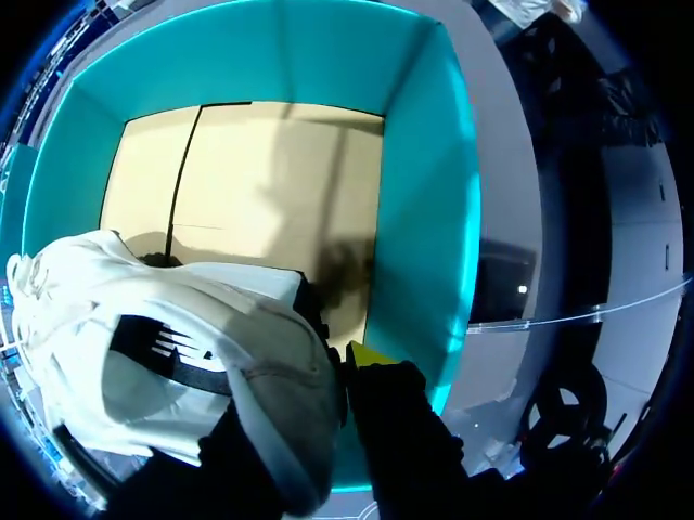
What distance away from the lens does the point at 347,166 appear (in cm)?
21.0

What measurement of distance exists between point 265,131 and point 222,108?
6.8 centimetres

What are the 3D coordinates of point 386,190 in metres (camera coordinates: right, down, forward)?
(0.041, -0.061, 0.193)

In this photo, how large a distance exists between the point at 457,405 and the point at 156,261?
416mm

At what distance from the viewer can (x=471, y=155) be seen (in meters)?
0.08

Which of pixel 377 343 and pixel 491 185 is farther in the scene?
pixel 491 185

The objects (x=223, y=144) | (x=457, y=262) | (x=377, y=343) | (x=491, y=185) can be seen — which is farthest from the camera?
(x=491, y=185)

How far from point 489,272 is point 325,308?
202 mm

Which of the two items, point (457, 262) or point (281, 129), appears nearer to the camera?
point (457, 262)

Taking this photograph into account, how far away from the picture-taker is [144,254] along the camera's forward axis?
18.7 cm

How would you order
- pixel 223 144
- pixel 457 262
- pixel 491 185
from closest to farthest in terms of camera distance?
1. pixel 457 262
2. pixel 223 144
3. pixel 491 185

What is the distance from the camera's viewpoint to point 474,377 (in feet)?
0.80

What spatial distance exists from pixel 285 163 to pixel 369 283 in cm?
14.1

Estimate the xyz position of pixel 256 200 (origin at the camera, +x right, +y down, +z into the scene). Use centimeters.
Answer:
(-7.9, -5.5, 20.1)

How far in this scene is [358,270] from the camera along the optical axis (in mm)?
214

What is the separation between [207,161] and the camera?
194mm

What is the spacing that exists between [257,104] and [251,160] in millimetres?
72

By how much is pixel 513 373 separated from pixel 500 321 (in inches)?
4.66

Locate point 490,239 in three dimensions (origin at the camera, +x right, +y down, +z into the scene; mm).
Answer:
(186, -24, 240)

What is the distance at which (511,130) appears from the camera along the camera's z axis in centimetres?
24.4

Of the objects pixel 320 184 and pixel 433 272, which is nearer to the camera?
pixel 433 272

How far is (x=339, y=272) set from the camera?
0.695ft

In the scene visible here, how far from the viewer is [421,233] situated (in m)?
0.12
